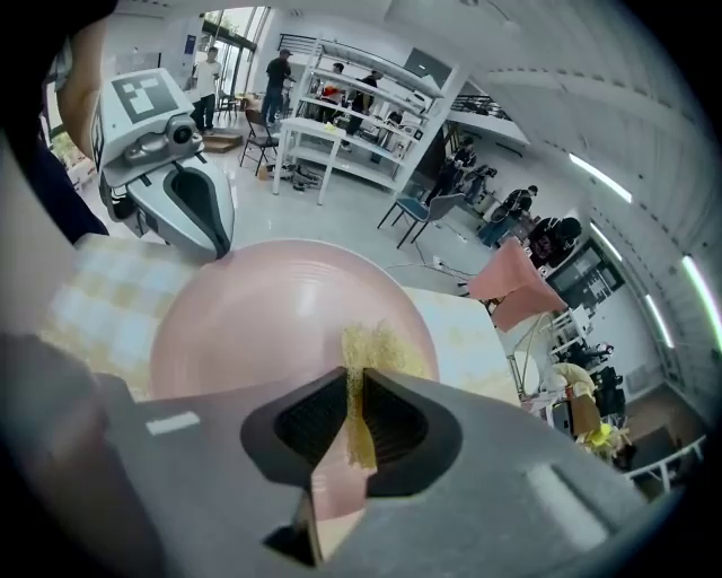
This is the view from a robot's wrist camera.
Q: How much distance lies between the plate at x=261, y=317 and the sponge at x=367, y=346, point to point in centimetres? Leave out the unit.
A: 11.0
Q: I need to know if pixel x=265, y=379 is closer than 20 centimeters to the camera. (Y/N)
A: Y.
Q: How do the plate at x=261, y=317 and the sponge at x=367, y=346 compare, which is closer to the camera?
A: sponge
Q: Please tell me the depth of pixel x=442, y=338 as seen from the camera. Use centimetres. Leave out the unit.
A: 22.6
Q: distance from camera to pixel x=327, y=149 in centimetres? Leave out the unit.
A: 265.5
